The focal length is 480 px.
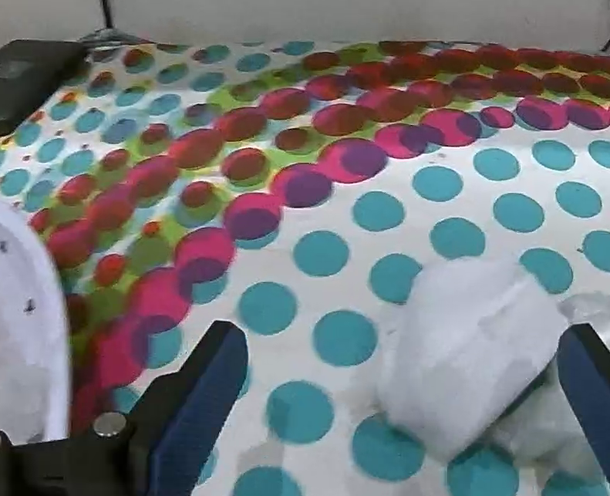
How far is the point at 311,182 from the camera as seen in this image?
0.768 ft

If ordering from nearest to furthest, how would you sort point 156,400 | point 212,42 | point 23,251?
1. point 156,400
2. point 23,251
3. point 212,42

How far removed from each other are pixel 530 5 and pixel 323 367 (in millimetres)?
280

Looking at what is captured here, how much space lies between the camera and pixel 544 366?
0.12m

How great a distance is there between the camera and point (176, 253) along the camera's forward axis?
217 millimetres

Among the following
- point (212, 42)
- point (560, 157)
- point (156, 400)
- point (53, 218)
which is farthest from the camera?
point (212, 42)

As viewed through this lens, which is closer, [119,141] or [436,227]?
[436,227]

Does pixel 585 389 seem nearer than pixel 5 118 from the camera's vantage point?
Yes

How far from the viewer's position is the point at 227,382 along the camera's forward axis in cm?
10.6

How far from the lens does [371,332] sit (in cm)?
17.9

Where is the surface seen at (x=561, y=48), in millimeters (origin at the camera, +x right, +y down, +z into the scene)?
(188, -149, 294)

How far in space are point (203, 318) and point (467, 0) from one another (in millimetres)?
268

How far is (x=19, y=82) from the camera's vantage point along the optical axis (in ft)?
1.03

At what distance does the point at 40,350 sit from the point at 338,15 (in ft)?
0.94

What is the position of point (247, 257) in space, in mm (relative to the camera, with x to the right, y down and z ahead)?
(-26, 4, 210)

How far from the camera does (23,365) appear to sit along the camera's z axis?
0.608ft

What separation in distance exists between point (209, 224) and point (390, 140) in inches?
4.15

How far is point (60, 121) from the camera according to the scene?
0.30 meters

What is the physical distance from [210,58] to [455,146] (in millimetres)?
199

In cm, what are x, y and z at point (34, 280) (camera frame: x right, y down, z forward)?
(-12.8, 1.8, 19.6)

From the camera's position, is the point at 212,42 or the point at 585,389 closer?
the point at 585,389

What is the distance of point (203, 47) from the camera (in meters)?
0.34

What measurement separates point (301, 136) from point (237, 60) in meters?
0.11
